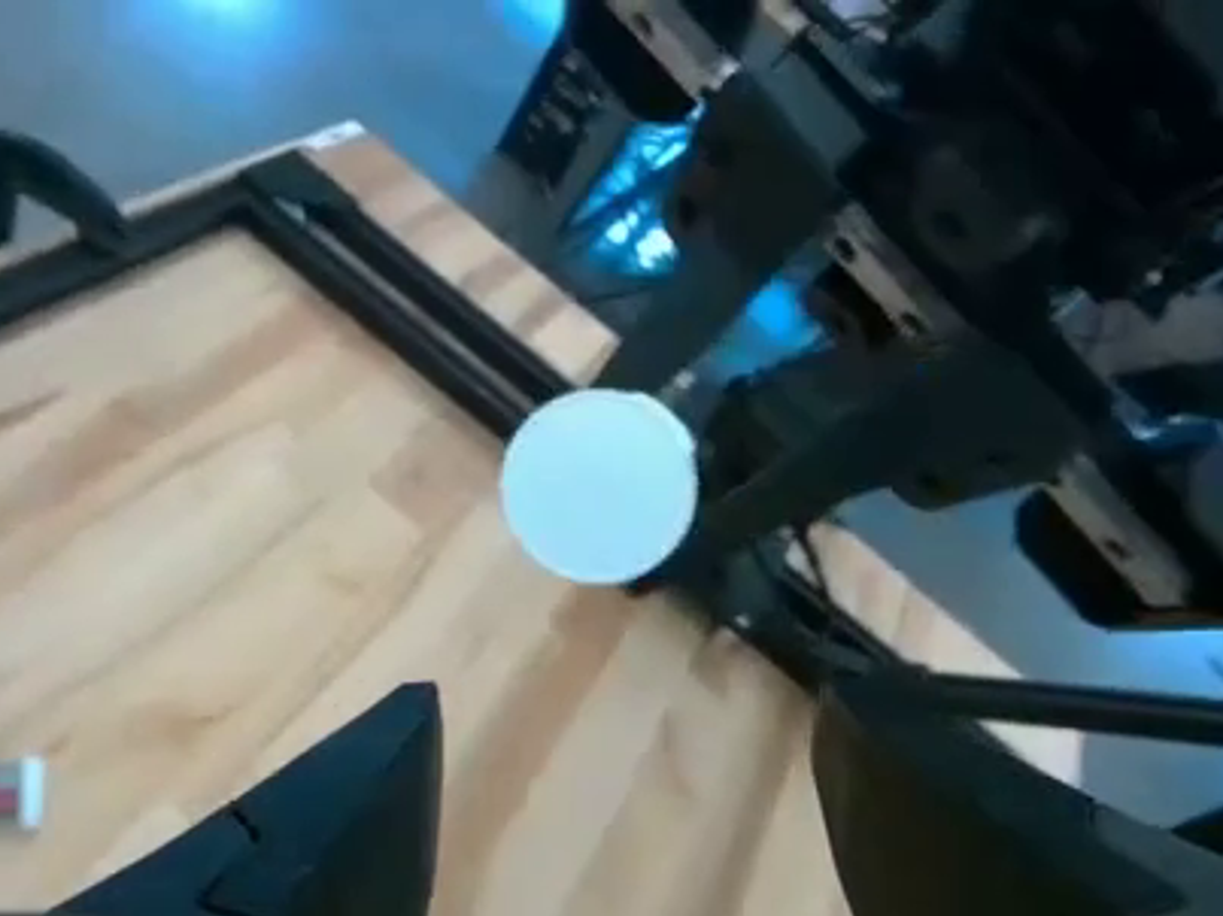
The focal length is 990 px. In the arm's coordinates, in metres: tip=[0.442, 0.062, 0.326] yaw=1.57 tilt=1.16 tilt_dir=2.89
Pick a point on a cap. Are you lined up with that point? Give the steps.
Cap: pixel (599, 483)
Where the gripper would land if it went straight down: below the picture
Error right in the picture ≈ -0.004 m
Error up in the picture ≈ 0.034 m
Picture right, in the arm's axes = (cos(yaw), sin(yaw)) = (cos(1.57), sin(1.57)) = (0.001, 1.000)
Picture up, in the arm's axes = (-sin(yaw), cos(yaw)) = (-1.000, 0.001)
Move = error right * picture right + error up * picture up = -0.004 * (0.001, 1.000) + 0.034 * (-1.000, 0.001) = (-0.034, -0.004) m
Goal = tip + move = (0.442, 0.062) + (-0.034, -0.004) = (0.408, 0.058) m
Distance to move = sqrt((-0.034)^2 + (-0.004)^2) = 0.034 m
Lined up (within 0.02 m)? 0.034 >= 0.02, so no
